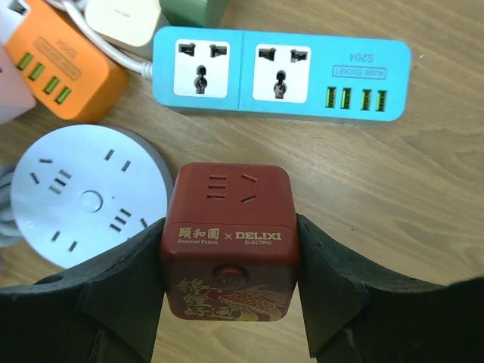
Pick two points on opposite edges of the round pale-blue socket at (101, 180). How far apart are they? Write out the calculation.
Actual size ~ 10.4 cm
Endpoints: (16, 221), (159, 153)
Size in pixels = sqrt((159 - 16)**2 + (221 - 153)**2) = 158 px
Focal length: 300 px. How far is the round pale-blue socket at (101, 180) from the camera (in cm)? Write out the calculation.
Distance from the camera = focal length * actual size / size in pixels = 300 * 10.4 / 158 = 19.7 cm
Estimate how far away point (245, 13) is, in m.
0.207
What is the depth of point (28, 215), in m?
0.197
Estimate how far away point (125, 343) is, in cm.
9.0
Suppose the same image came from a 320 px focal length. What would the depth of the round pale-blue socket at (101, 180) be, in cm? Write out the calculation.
Distance from the camera = focal length * actual size / size in pixels = 320 * 10.4 / 158 = 21.1 cm
